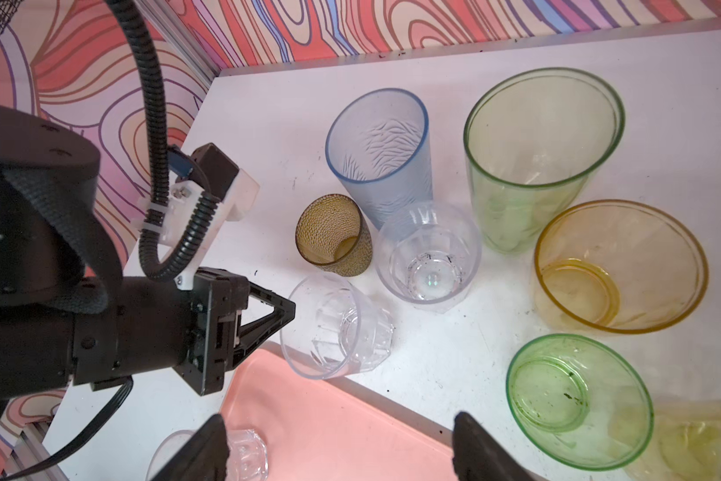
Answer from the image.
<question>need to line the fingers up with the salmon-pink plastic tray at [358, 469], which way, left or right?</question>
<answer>Right</answer>
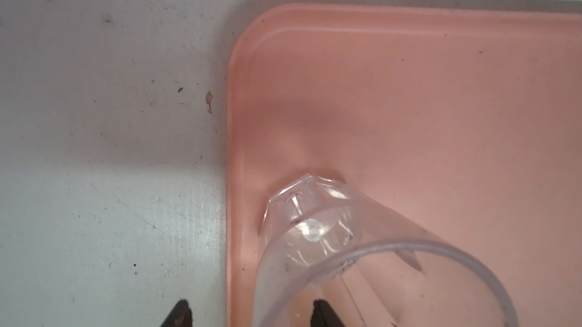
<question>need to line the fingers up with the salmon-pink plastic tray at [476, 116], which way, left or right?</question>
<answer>Right</answer>
